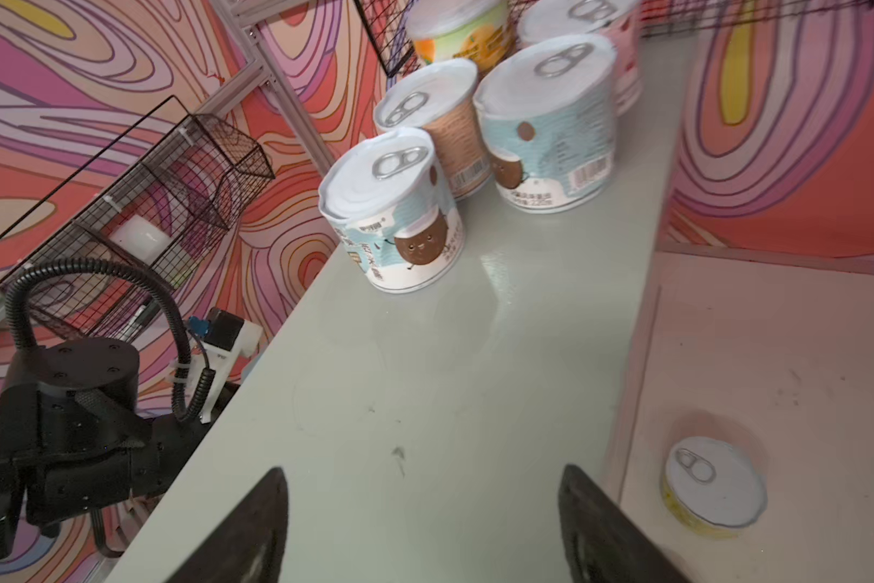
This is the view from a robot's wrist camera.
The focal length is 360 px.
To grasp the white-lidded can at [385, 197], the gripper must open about 6.9 centimetres.
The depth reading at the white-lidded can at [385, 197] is 19.4 centimetres.
